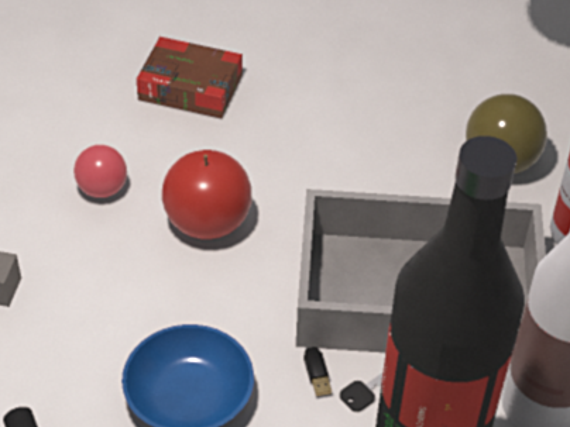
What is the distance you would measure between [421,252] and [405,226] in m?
0.27

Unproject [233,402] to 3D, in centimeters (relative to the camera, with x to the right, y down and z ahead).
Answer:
(-3.6, 13.3, 90.2)

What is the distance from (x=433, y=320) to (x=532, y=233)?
0.28 metres

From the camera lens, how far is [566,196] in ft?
3.21

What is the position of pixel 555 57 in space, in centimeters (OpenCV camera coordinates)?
(24.7, -14.3, 117.1)

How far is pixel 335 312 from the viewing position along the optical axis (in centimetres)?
91.2

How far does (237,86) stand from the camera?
1134 mm

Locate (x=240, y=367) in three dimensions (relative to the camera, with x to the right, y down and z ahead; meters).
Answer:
(-0.032, 0.110, 0.916)

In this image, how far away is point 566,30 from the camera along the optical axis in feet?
3.92

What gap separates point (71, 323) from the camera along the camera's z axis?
0.96 metres

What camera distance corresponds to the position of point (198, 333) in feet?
3.06

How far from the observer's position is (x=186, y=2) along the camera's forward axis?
3.971ft

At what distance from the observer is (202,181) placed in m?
0.97

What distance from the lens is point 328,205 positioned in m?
0.99
